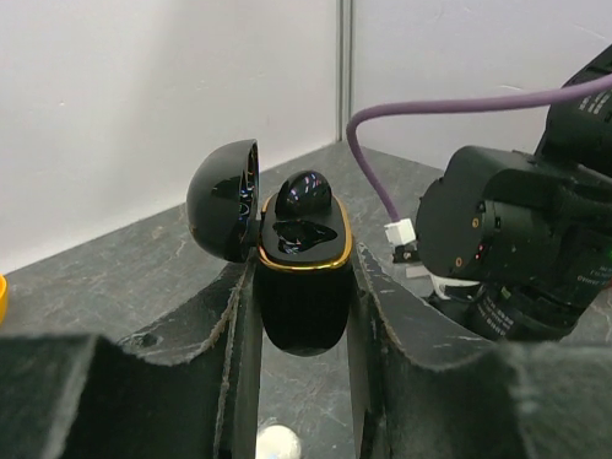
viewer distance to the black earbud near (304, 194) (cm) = 13.0
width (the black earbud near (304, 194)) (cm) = 1.5
